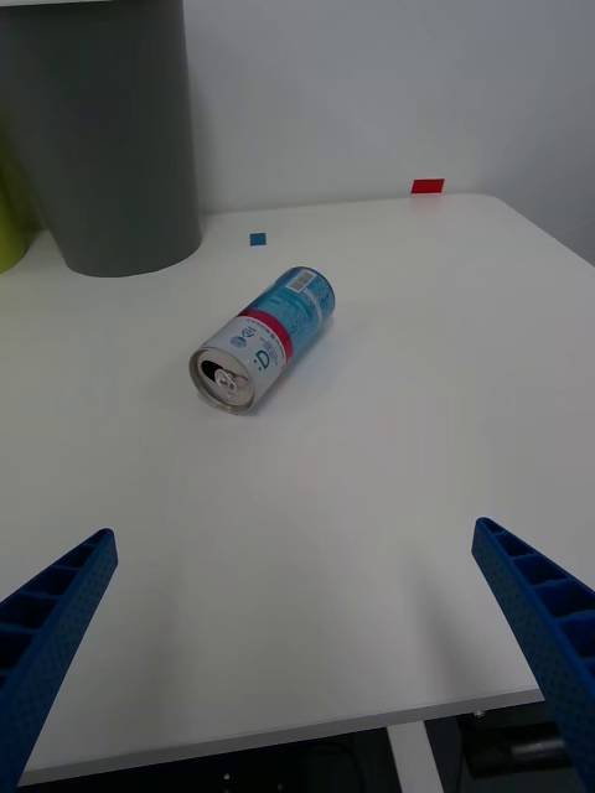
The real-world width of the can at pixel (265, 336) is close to 0.053 m.
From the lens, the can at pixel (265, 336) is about 0.328 m away.
